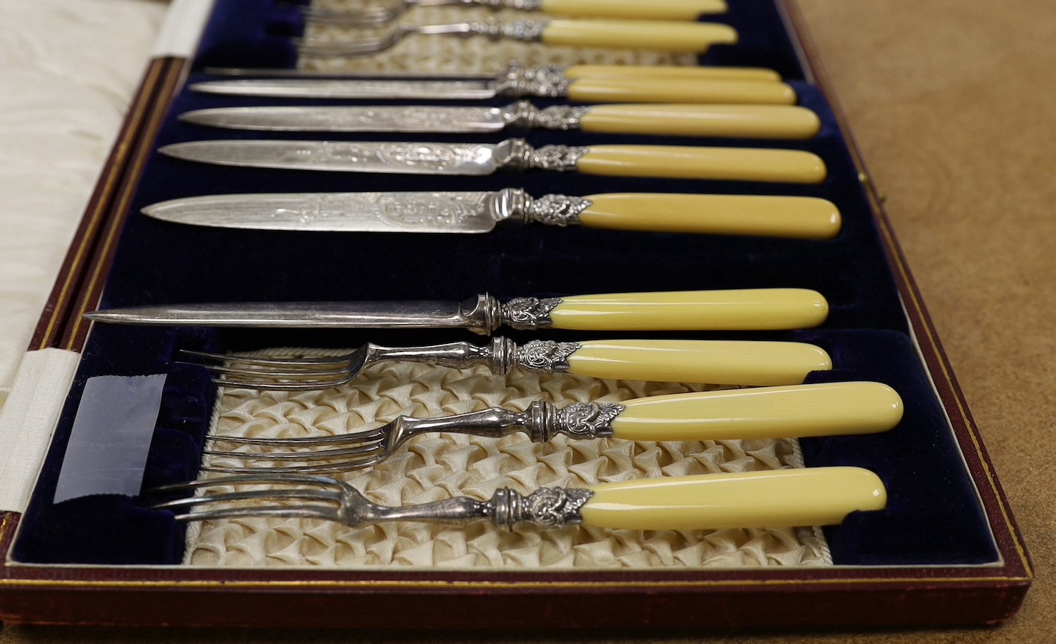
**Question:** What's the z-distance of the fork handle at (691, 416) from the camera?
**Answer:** 32 centimeters

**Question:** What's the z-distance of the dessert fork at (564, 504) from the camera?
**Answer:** 31 centimeters

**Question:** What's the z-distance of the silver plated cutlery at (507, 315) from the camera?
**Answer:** 35 centimeters

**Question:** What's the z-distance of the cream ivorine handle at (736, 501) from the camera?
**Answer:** 31 centimeters

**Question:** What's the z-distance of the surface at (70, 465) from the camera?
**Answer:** 32 centimeters

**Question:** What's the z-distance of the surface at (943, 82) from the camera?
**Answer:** 49 centimeters

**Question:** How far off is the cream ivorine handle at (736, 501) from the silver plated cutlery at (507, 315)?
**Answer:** 8 centimeters

